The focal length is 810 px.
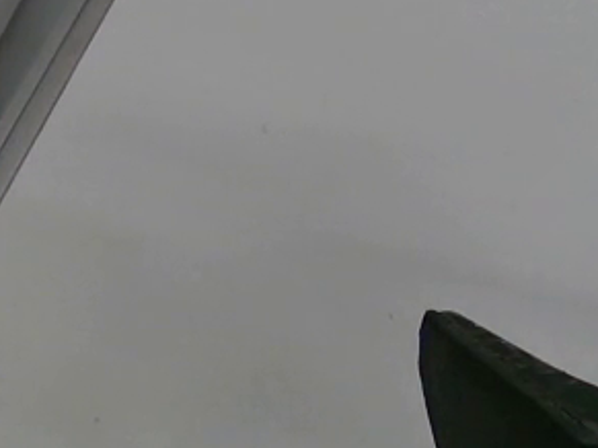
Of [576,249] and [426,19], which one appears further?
[426,19]

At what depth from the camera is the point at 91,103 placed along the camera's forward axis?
36.1 centimetres

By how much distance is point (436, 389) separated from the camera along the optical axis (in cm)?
14.2

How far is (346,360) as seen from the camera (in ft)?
0.949

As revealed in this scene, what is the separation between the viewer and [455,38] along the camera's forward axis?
1.149 ft

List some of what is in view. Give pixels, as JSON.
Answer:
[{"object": "metal rail", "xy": [40, 66]}]

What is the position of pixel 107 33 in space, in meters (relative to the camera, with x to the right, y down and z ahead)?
(-0.092, -0.091, 0.379)

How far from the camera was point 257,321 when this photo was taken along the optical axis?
300 millimetres

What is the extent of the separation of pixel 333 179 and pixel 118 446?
132 mm

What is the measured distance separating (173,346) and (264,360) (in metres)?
0.035

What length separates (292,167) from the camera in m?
0.330

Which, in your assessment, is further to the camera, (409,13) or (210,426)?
(409,13)

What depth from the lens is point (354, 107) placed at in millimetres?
340

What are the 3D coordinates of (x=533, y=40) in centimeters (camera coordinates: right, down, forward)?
(9.5, -7.5, 34.4)

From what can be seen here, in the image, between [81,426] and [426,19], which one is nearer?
[81,426]

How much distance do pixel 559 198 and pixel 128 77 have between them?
19.2 cm

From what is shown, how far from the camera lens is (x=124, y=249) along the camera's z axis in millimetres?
322

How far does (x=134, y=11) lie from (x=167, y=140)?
80mm
